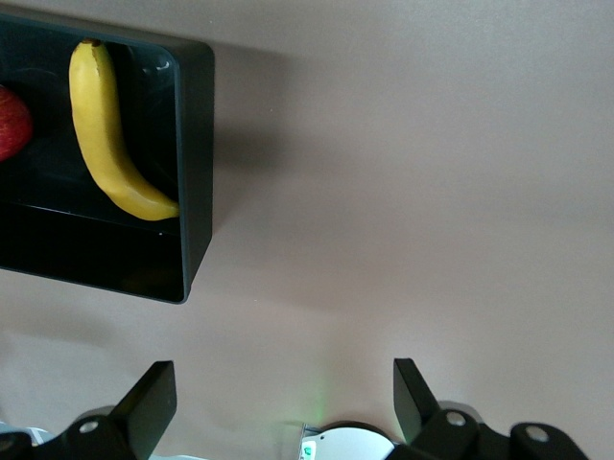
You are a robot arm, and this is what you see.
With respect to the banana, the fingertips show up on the right side of the frame.
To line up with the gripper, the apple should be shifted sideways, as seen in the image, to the right.
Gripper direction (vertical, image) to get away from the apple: down.
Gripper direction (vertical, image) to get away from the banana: down.
